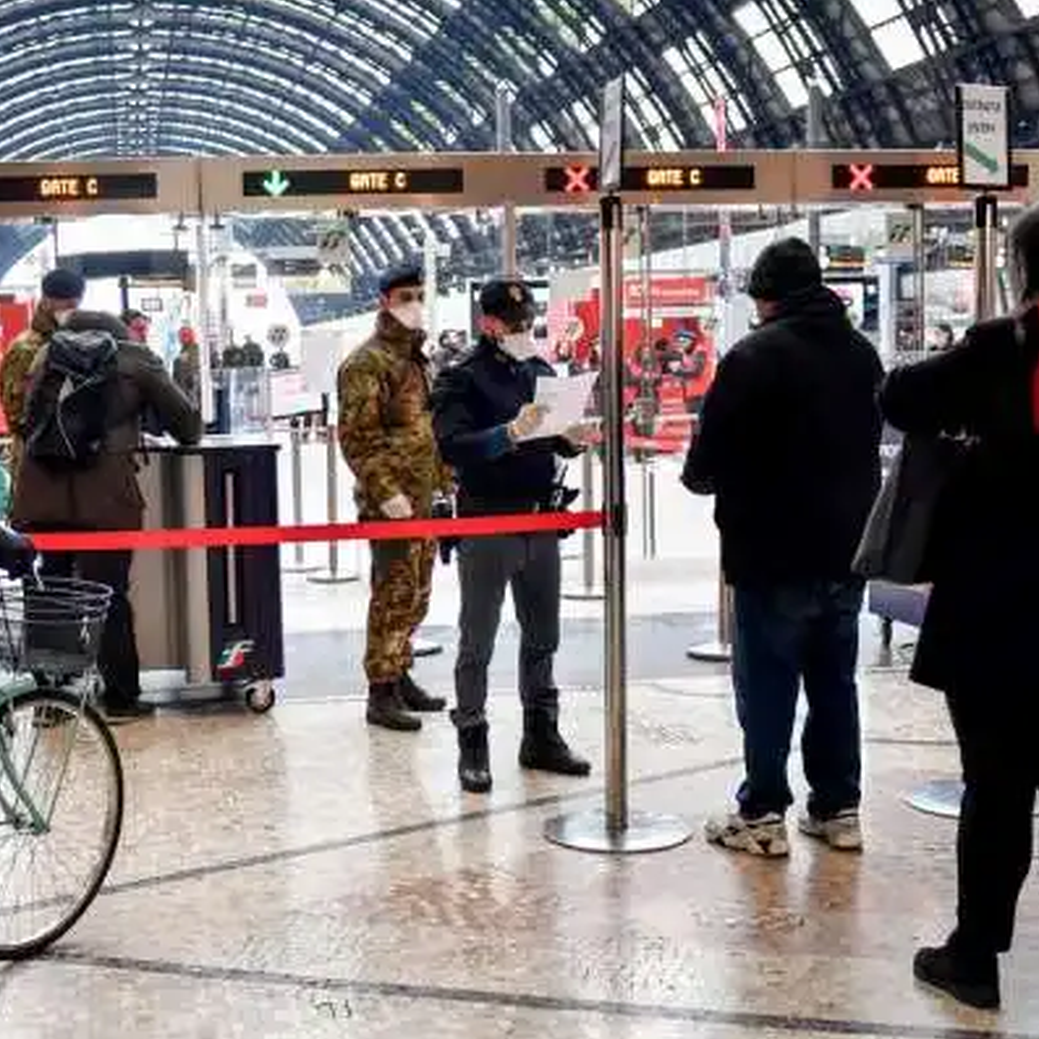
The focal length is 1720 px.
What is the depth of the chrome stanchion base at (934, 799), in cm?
513.3
